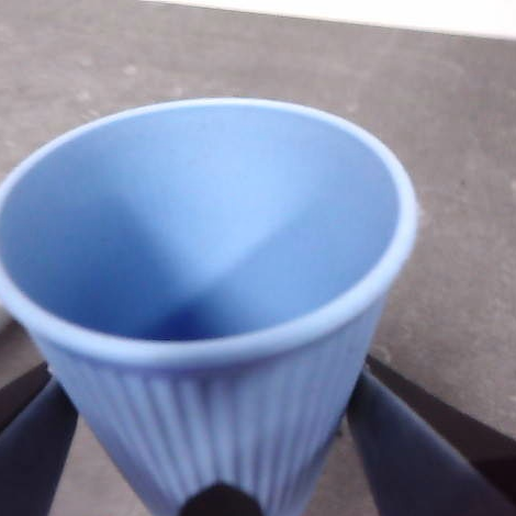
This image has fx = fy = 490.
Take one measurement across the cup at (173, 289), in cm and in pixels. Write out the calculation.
True span: about 8.1 cm
Edges: (107, 453), (251, 100)
Apparent span = sqrt((251 - 107)^2 + (453 - 100)^2) = 381 px
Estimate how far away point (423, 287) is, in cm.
31.9
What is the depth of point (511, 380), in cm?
27.0
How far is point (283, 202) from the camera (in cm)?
12.0
